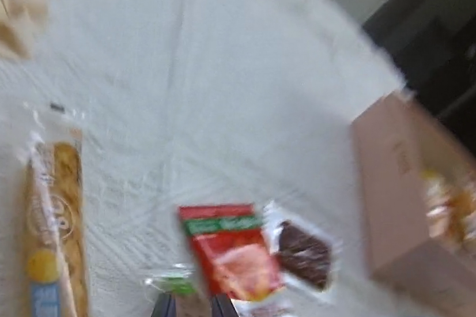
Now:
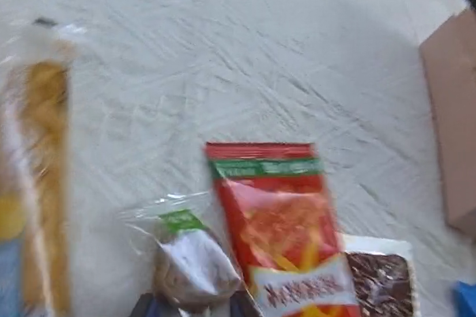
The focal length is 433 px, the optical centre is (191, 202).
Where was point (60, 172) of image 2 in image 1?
[80, 233]
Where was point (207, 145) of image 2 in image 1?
[180, 209]
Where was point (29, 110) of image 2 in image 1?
[56, 184]
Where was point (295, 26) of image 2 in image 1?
[247, 112]
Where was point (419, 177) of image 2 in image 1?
[347, 237]
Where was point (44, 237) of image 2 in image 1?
[73, 282]
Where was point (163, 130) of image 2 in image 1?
[147, 201]
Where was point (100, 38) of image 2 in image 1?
[95, 121]
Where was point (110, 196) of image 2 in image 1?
[109, 252]
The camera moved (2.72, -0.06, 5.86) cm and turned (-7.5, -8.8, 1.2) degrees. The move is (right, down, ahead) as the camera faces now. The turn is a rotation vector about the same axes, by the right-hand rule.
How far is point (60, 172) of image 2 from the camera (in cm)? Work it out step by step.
In image 1: (80, 233)
Lens distortion: small
Corrected for the turn = (80, 233) rotated by (7.5, 8.8, -1.2) degrees = (149, 178)
Shift in x = 149 − 60 = 89 px
Pixels from centre = 149 − 191 = -42 px
Depth = (focal length × move right − pixels from centre × move ahead) ÷ shift = (433 × 2.72 − (-42) × 5.86) ÷ 89 = (1177.76 − (-246.12)) ÷ 89 = 1423.88 ÷ 89 = 16.0 cm
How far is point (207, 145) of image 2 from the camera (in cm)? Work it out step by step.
In image 1: (180, 209)
Lens distortion: small
Corrected for the turn = (180, 209) rotated by (7.5, 8.8, -1.2) degrees = (247, 151)
Shift in x = 247 − 207 = 40 px
Pixels from centre = 247 − 191 = 56 px
Depth = (focal length × move right − pixels from centre × move ahead) ÷ shift = (433 × 2.72 − 56 × 5.86) ÷ 40 = (1177.76 − 328.16) ÷ 40 = 849.6 ÷ 40 = 21.2 cm
